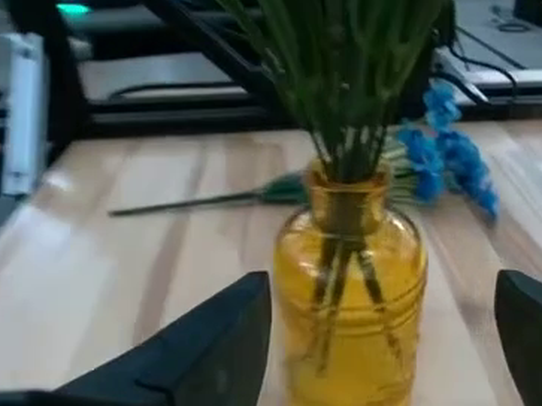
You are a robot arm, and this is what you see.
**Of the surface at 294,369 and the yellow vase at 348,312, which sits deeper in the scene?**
surface at 294,369

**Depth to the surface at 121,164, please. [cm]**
48.7

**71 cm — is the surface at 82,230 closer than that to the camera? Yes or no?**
Yes.

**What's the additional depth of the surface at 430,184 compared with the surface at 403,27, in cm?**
22.7

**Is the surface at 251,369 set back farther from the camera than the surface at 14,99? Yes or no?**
No.

